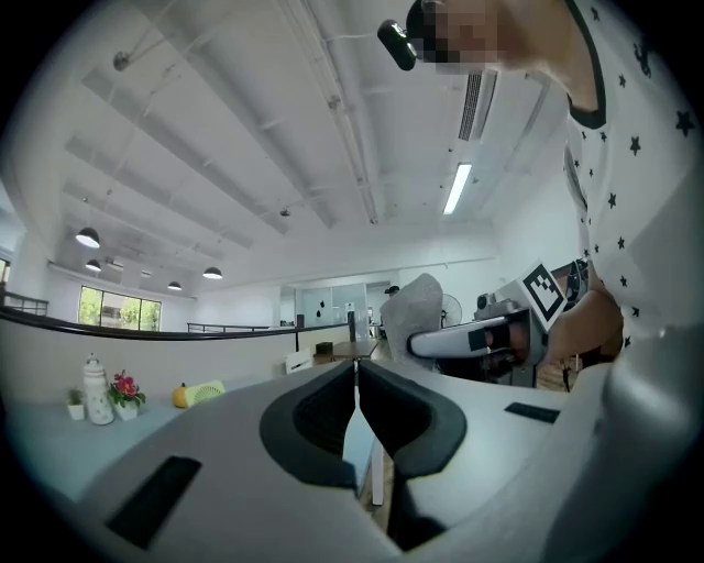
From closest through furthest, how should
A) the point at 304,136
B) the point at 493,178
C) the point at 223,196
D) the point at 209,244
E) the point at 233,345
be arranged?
the point at 233,345 → the point at 304,136 → the point at 493,178 → the point at 223,196 → the point at 209,244

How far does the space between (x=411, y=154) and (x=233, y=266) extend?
5.761 meters

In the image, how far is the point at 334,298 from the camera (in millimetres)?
5701

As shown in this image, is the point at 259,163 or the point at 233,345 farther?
the point at 259,163

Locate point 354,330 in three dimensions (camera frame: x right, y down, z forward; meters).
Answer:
(0.028, 1.134, 3.582)

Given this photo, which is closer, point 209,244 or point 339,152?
point 339,152

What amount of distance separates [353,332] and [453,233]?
127.54 inches

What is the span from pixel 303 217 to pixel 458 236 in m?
3.775

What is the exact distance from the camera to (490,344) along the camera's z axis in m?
0.124

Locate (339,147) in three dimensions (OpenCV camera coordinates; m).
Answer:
(-0.216, -2.014, 2.152)

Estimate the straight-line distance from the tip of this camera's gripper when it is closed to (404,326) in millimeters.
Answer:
73

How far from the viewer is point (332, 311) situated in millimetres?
5613

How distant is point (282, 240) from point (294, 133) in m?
3.180

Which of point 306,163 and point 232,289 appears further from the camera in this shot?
point 232,289

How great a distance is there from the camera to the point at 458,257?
337.8cm

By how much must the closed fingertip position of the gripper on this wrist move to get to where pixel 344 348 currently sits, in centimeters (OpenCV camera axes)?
(-11.9, 83.4, 193.7)

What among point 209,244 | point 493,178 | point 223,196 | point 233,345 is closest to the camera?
point 233,345

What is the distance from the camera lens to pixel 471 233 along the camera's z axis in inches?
132.60

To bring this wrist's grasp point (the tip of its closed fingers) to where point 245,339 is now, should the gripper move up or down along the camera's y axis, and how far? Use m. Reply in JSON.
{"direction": "down", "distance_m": 0.314}

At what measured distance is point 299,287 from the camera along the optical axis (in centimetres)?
567.2

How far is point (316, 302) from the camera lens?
575.6cm

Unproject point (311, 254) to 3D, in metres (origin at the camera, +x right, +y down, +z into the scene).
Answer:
(-1.108, -0.661, 4.325)

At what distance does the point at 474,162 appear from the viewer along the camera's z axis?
78.01 inches

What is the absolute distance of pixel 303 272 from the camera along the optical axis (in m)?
4.297

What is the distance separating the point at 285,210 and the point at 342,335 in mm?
2275

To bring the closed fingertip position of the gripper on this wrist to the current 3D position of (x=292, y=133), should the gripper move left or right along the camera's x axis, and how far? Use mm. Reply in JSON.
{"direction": "left", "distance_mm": 883}

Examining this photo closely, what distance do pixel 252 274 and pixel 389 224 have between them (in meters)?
4.196
